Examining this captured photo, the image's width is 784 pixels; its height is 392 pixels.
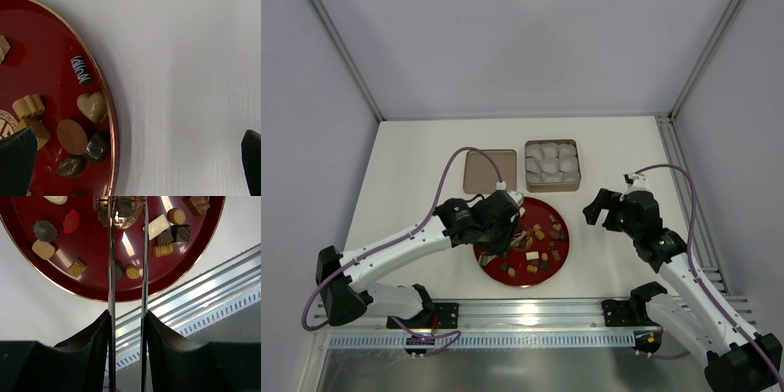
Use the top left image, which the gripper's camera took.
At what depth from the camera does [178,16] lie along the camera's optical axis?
28.4 cm

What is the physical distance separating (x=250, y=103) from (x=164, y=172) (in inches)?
3.53

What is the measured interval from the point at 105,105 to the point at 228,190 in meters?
0.123

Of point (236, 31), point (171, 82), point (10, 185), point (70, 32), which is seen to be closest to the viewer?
point (10, 185)

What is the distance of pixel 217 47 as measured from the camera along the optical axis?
0.881ft

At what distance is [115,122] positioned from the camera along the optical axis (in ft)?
0.940

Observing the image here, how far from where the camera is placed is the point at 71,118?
31.9cm

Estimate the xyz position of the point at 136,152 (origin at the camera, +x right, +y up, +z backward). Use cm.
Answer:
(0.5, -4.6, -29.5)

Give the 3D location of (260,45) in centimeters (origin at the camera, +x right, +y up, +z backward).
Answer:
(9.9, 4.0, -25.5)

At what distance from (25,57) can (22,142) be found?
0.758 feet

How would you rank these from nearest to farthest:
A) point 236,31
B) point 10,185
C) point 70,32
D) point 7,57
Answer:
point 10,185 < point 236,31 < point 70,32 < point 7,57

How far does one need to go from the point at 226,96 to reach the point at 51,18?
182 mm

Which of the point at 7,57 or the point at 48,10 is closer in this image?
the point at 48,10

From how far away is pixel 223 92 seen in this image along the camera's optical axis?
265 millimetres

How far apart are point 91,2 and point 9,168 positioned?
0.756ft

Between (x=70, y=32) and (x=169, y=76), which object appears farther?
(x=70, y=32)

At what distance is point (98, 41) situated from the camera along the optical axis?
1.039 feet

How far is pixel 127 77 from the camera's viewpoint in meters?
0.302

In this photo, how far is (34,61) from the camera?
0.343 metres

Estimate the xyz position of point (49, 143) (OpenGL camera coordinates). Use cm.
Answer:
(-7.7, -4.3, -32.9)

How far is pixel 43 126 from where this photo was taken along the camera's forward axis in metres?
0.324

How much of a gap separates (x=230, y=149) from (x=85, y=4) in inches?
7.37
